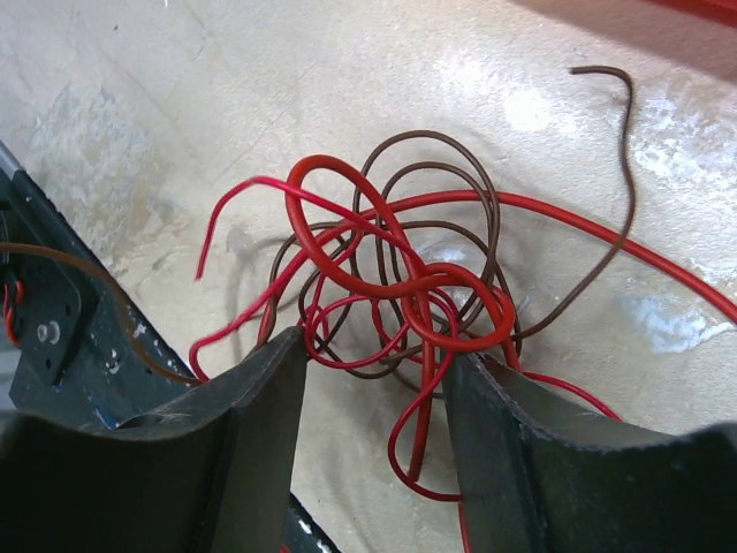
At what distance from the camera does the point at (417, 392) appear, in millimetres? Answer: 158 millimetres
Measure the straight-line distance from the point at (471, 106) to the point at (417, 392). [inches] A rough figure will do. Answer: 4 inches
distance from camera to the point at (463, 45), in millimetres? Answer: 148 millimetres
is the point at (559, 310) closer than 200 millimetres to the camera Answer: yes
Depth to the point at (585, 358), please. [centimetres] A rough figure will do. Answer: 13 centimetres
